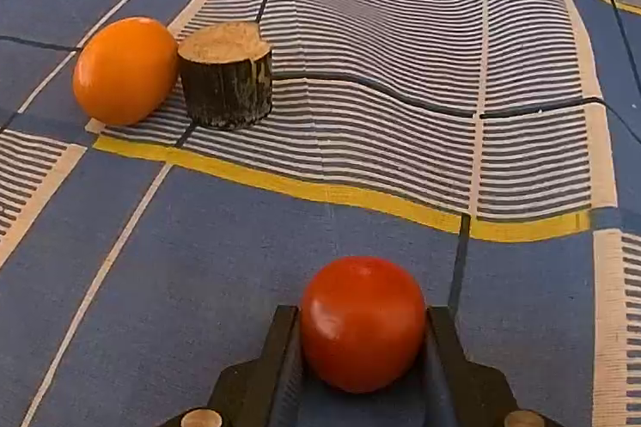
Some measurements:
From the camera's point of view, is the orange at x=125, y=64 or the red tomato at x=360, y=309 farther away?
I'd go with the orange.
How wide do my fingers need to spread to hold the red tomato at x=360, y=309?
2.7 centimetres wide.
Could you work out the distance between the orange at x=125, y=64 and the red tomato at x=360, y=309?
Best guess: 11.3 centimetres.
